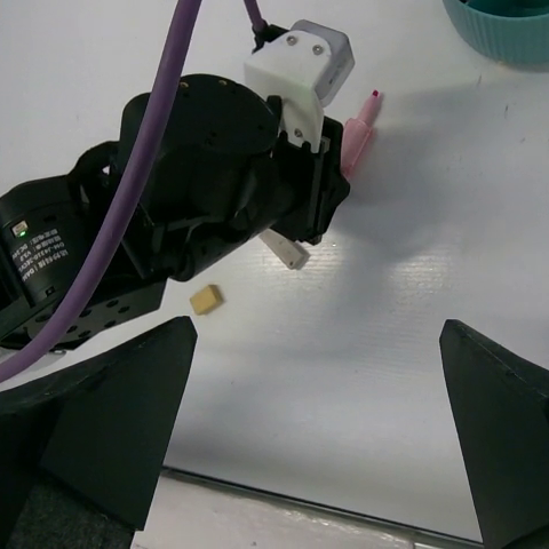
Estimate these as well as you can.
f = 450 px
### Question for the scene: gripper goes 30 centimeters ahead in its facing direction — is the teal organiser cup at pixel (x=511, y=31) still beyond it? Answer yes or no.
No.

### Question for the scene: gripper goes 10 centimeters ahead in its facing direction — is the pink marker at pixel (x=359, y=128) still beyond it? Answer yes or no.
Yes.

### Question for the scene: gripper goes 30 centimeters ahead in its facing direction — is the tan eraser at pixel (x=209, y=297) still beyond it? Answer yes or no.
No.

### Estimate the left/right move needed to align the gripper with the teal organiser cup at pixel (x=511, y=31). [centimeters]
Best guess: 12.5 centimeters to the right.

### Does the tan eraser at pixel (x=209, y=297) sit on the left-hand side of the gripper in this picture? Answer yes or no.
Yes.

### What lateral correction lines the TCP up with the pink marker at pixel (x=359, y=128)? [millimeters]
I'd say 29 millimeters to the right.

